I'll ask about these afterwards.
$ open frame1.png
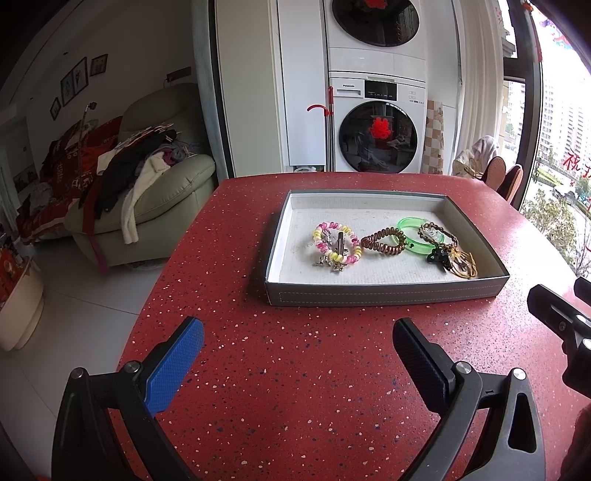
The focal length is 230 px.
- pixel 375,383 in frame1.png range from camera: 16.1 centimetres
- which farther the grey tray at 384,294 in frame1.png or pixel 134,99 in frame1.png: pixel 134,99 in frame1.png
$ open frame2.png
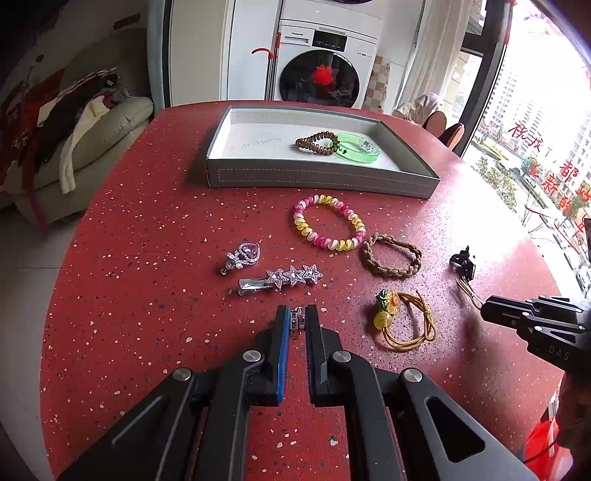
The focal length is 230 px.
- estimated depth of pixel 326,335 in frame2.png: 9.5 centimetres
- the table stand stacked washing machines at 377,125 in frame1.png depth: 112.6 centimetres
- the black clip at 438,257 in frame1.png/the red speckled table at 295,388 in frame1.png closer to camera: the red speckled table
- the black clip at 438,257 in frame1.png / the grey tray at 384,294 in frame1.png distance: 11.3 centimetres
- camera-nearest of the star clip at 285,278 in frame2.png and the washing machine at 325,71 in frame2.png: the star clip
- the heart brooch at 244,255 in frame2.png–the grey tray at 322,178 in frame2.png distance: 12.4 centimetres
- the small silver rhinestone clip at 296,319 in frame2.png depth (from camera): 13.1 centimetres
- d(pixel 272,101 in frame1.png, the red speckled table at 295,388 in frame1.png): 107.5 centimetres
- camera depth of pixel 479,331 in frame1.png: 17.7 centimetres
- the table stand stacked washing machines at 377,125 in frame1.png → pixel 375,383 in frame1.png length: 134.5 centimetres
